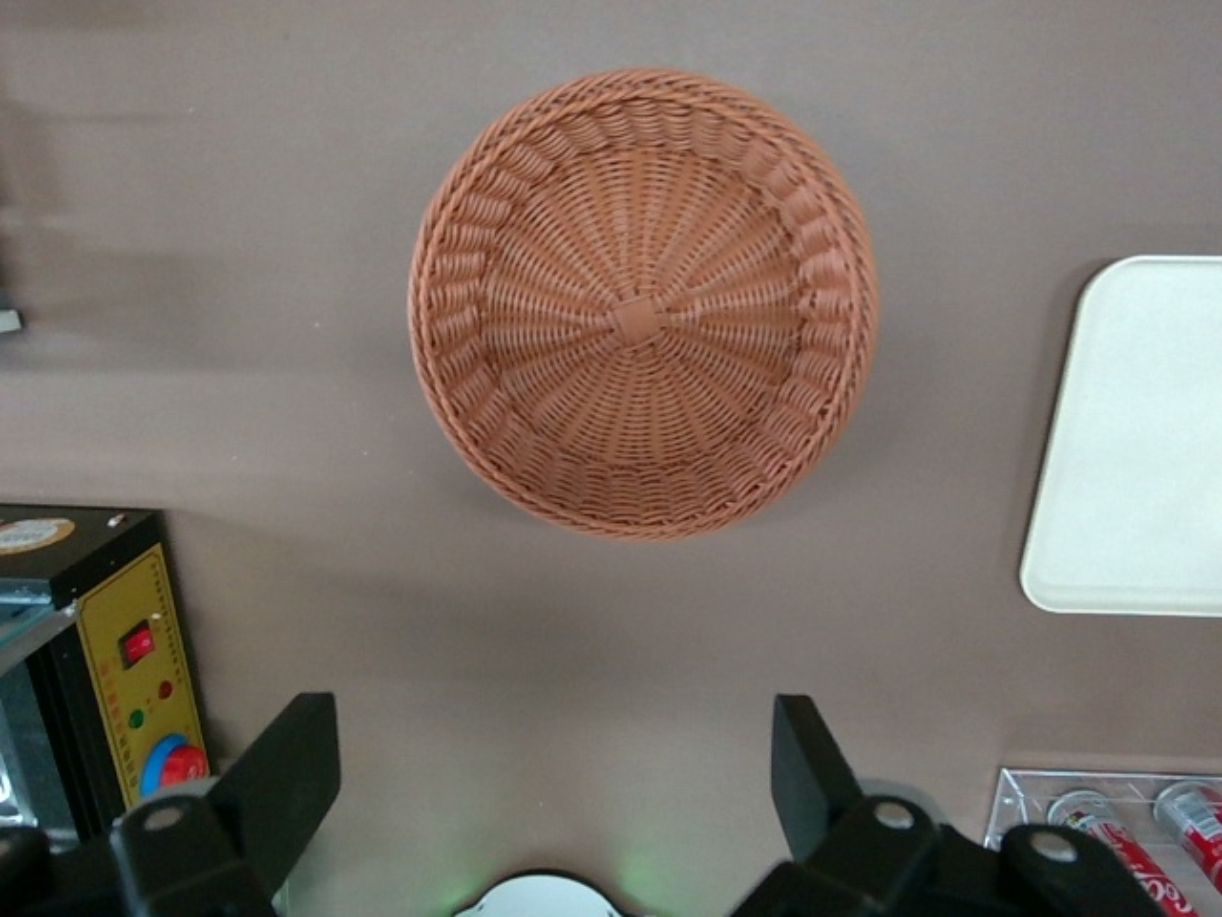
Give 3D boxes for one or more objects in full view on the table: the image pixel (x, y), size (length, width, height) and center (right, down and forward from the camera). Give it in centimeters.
round wicker basket: [642, 302], [28.3, 28.3, 5.8], [2.0, -9.1, 49.3] cm

